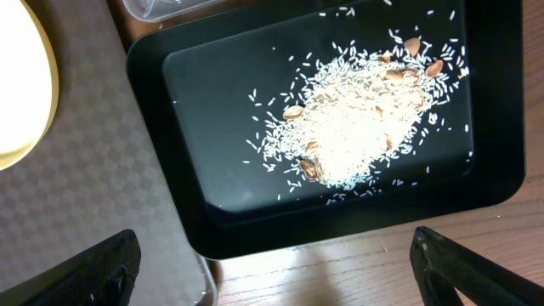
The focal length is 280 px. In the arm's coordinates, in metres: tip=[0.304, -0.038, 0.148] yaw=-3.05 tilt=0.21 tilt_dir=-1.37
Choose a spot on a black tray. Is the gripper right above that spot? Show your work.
Black tray: pixel (199, 64)
Going straight down, the gripper lands at: (274, 152)
Error right in the picture ≈ -0.064 m
Error up in the picture ≈ 0.076 m
Picture right, in the arm's axes = (cos(yaw), sin(yaw)) = (cos(-3.05), sin(-3.05)) = (-0.996, -0.091)
Picture up, in the arm's axes = (-sin(yaw), cos(yaw)) = (0.091, -0.996)
Move = error right × picture right + error up × picture up = -0.064 × (-0.996, -0.091) + 0.076 × (0.091, -0.996) = (0.071, -0.070) m
Target = tip + move = (0.304, -0.038) + (0.071, -0.070) = (0.375, -0.108) m
Length of the move = √(0.071² + (-0.070)²) = 0.100 m
Lined up (within 0.02 m)? 0.100 ≥ 0.02, so no
